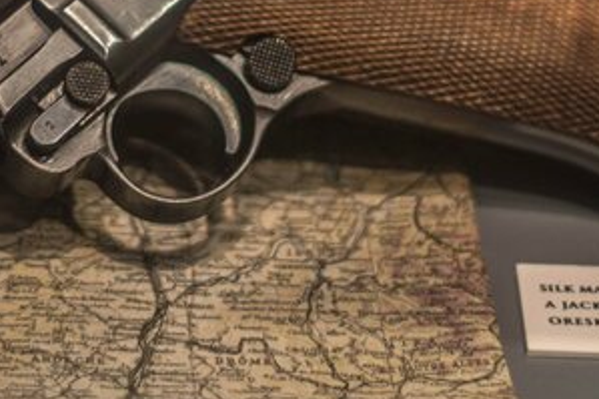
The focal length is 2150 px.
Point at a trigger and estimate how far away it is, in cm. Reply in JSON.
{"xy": [201, 95], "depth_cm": 50.1}
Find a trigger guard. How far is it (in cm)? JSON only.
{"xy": [231, 135], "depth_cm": 50.2}
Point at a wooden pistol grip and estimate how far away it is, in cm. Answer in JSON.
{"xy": [471, 23], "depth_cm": 49.7}
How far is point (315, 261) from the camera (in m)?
0.514
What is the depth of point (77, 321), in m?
0.494
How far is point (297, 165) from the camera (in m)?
0.535
